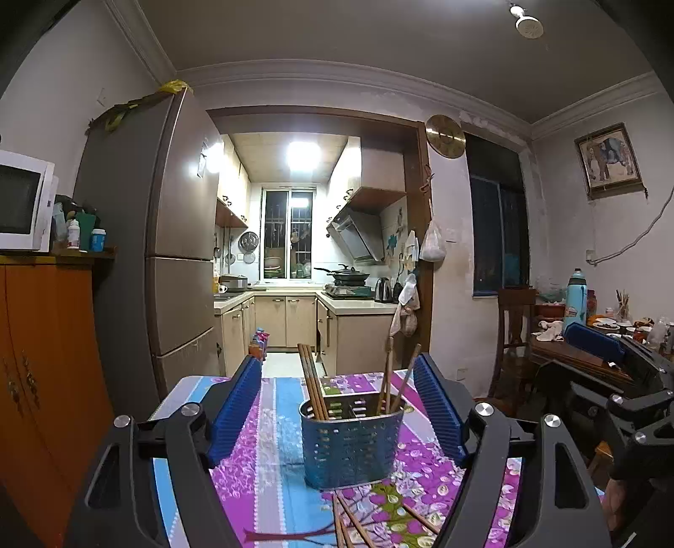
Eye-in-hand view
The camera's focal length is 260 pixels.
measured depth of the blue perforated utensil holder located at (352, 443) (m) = 0.31
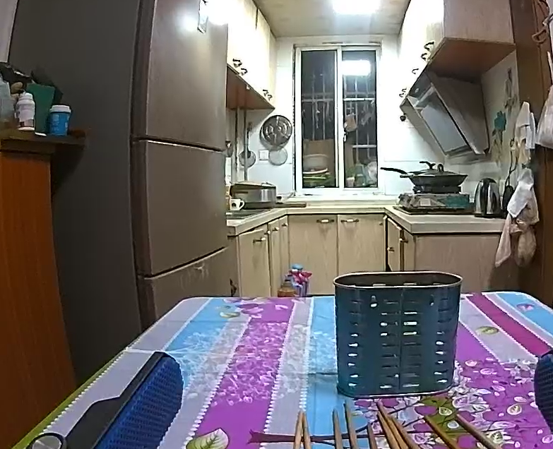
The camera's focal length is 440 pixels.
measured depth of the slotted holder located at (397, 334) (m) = 0.47
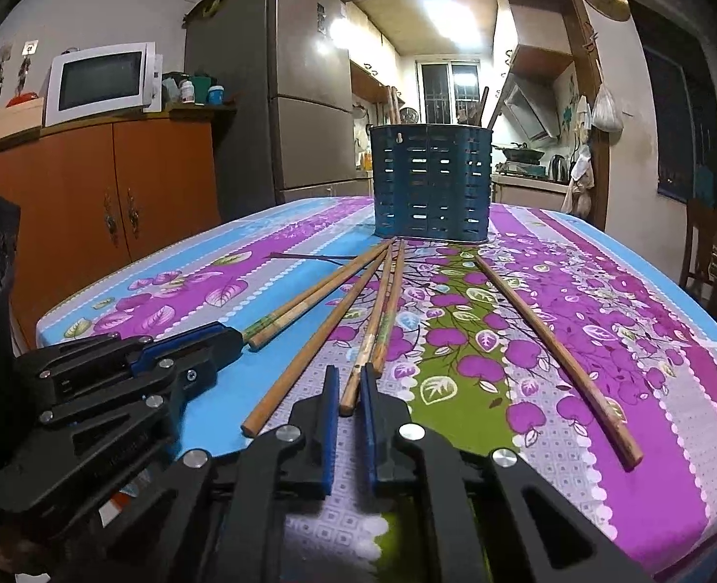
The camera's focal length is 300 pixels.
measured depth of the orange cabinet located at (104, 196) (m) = 0.57
